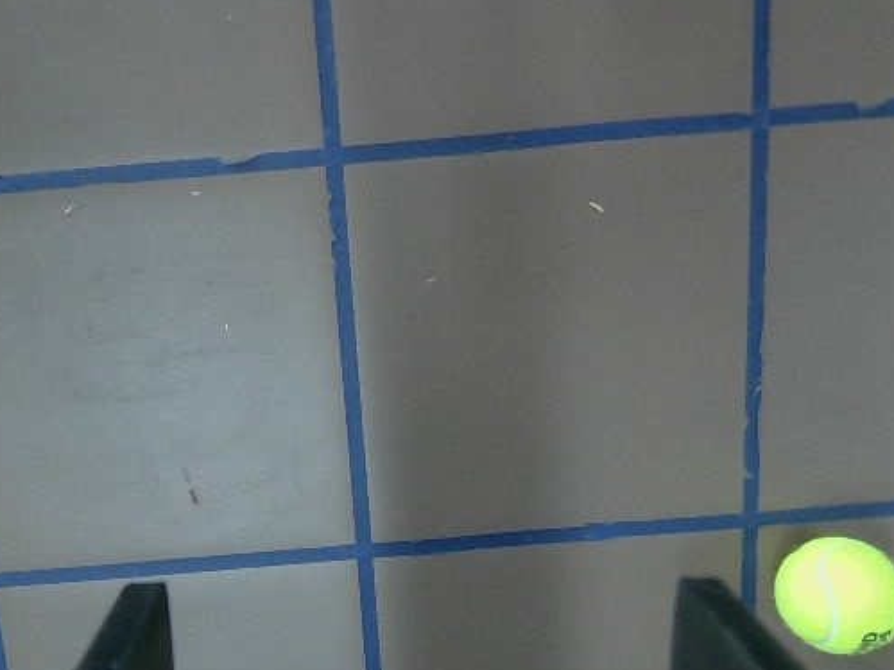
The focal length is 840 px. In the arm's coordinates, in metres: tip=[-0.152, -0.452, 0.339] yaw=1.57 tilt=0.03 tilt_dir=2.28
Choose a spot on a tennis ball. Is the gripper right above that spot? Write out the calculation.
Tennis ball: pixel (841, 592)
Spot straight below the gripper: (381, 349)
Gap right in the image ≈ 0.254 m
Gap up in the image ≈ -0.134 m
Image right, in the arm's axes = (cos(yaw), sin(yaw)) = (cos(1.57), sin(1.57)) = (0.001, 1.000)
Image up, in the arm's axes = (-sin(yaw), cos(yaw)) = (-1.000, 0.001)
Move = gap right × image right + gap up × image up = 0.254 × (0.001, 1.000) + (-0.134) × (-1.000, 0.001) = (0.134, 0.254) m
Target = tip + move = (-0.152, -0.452) + (0.134, 0.254) = (-0.018, -0.198) m
Distance to move = √(0.134² + 0.254²) = 0.287 m
Lined up (within 0.02 m)? 0.287 ≥ 0.02, so no
